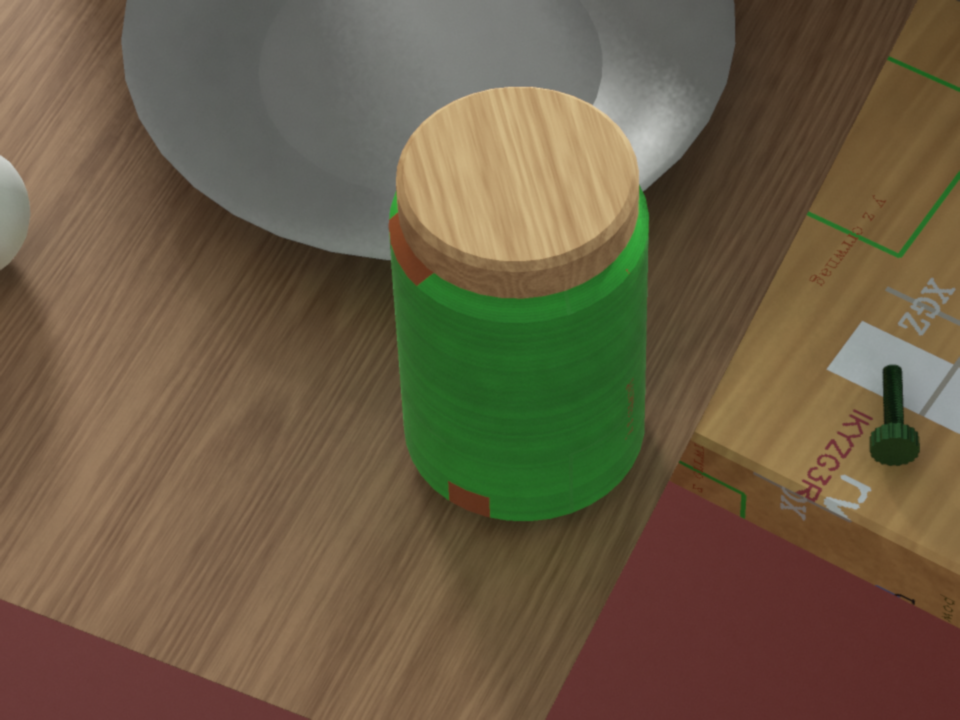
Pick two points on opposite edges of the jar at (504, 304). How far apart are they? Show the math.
Actual size ≈ 6.9 cm
Opposite edges: (394, 304), (646, 304)
Size in the image = 646 - 394 = 252 px
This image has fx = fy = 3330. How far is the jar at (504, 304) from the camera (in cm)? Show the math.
Depth = focal length * actual size / size in the image = 3330 * 6.9 / 252 = 91.2 cm
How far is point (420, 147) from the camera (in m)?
0.890
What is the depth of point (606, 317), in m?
0.890
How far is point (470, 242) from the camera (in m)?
0.869
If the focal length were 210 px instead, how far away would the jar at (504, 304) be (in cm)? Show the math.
Depth = focal length * actual size / size in the image = 210 * 6.9 / 252 = 5.8 cm
